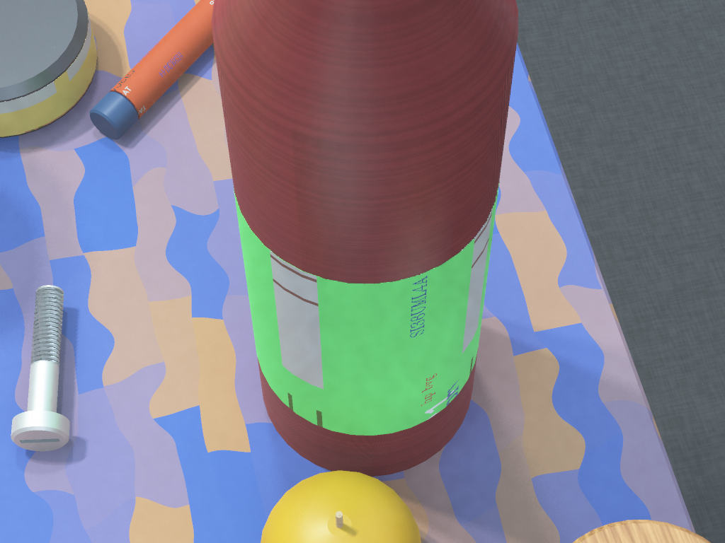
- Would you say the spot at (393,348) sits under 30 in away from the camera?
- yes
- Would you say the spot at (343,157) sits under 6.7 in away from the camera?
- no
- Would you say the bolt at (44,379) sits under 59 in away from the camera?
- yes
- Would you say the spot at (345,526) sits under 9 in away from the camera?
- no
